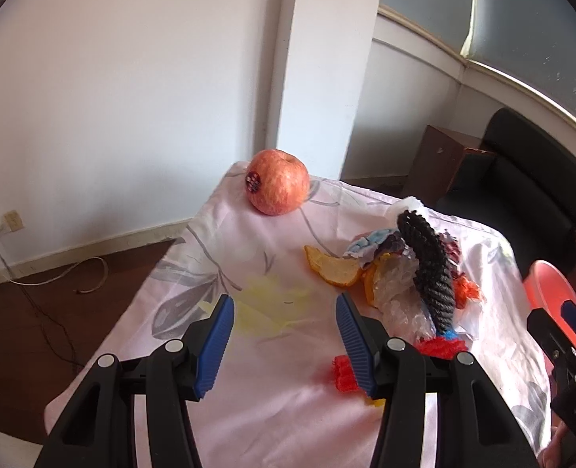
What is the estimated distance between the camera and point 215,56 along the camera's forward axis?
534mm

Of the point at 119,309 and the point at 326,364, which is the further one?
the point at 119,309

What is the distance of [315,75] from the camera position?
0.583 metres

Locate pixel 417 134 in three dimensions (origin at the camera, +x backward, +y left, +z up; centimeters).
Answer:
(-122.9, -77.6, 59.7)

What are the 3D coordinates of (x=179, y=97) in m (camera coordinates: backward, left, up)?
(-0.578, 0.312, 0.398)

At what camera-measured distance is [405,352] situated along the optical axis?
2.74 inches

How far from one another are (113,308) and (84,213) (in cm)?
35.5

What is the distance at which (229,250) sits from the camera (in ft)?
0.836

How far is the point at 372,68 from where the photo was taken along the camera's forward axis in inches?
33.25

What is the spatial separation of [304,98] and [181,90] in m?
0.357

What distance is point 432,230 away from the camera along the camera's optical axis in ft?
0.488

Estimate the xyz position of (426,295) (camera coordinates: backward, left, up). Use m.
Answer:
(-0.132, -0.087, -0.038)

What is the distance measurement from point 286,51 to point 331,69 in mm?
145

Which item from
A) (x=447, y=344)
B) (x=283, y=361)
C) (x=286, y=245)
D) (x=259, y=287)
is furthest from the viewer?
(x=286, y=245)

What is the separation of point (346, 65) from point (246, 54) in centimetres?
29.6

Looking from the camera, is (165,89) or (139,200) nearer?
(165,89)

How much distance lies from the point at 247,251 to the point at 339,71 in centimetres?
63.4

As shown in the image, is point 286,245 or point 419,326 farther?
point 286,245

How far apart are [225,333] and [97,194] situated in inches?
33.06

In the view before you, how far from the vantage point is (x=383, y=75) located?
34.82 inches

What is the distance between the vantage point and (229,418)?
135mm

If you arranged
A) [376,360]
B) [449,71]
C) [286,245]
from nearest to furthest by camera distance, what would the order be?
1. [376,360]
2. [286,245]
3. [449,71]

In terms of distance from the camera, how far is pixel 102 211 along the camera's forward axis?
0.686 m
